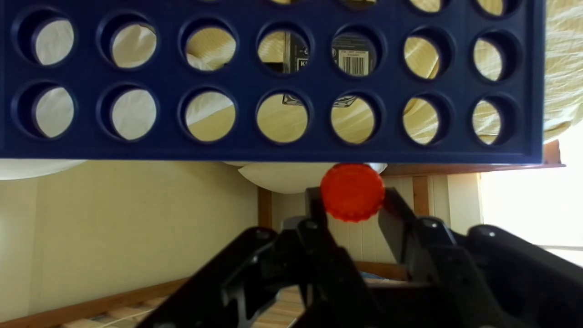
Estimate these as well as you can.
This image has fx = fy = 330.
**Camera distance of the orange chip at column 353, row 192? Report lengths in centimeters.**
Close to 16.1 centimeters.

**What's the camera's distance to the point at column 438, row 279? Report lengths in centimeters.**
Maybe 9.0 centimeters.

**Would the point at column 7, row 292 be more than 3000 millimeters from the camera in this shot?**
no

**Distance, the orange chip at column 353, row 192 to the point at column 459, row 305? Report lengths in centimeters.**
roughly 8.6 centimeters

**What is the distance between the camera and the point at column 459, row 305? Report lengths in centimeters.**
I'd say 7.7 centimeters.

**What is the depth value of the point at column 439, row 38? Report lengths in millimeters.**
Its depth is about 174 millimeters.

